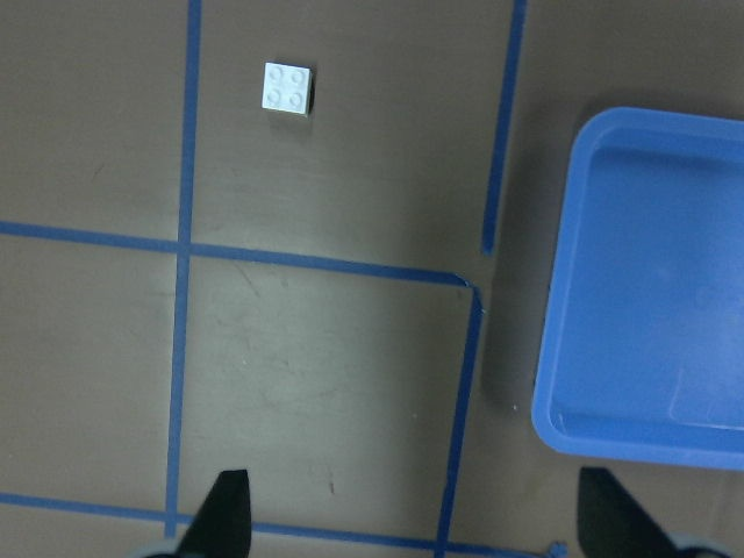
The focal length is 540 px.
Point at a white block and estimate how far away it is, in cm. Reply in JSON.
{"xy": [287, 84], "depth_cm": 40.0}
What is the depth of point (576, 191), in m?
0.39
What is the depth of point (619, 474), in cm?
47.2
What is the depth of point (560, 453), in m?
0.47
